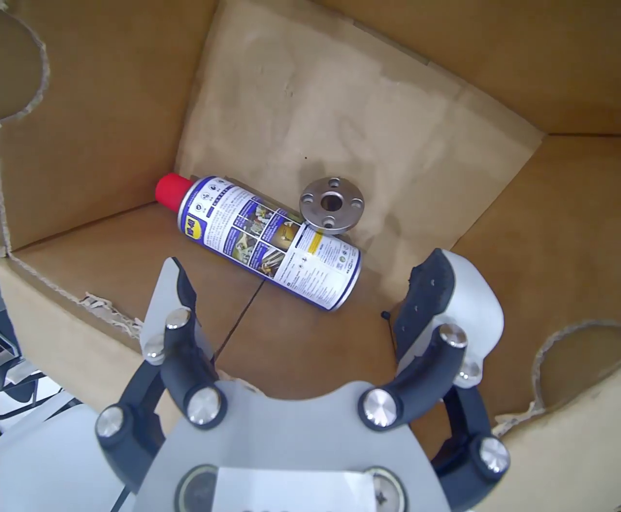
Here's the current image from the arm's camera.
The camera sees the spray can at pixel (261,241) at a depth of 0.186 m.
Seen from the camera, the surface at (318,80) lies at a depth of 0.185 m.
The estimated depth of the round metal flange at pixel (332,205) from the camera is 0.204 m.
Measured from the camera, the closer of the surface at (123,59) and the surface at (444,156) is the surface at (123,59).
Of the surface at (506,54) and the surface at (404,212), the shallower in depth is the surface at (506,54).
